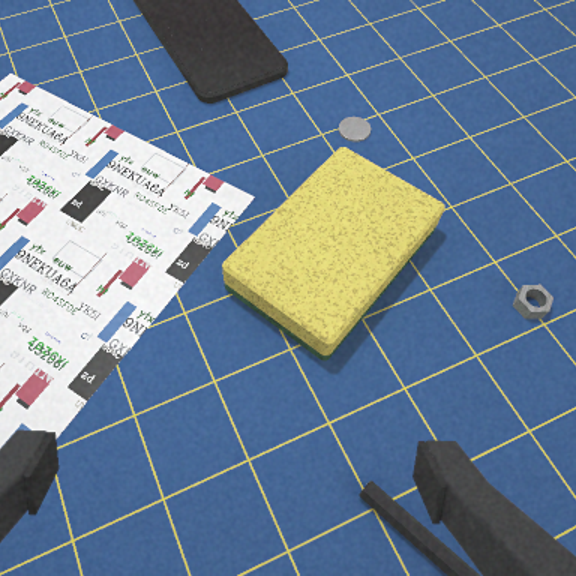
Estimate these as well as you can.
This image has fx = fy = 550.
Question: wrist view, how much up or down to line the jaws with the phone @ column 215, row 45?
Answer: up by 12.4 centimetres

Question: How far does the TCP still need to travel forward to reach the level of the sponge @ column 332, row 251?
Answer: about 15.3 centimetres

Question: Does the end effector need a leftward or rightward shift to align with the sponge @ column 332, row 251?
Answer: right

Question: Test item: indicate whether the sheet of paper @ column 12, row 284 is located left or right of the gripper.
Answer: left

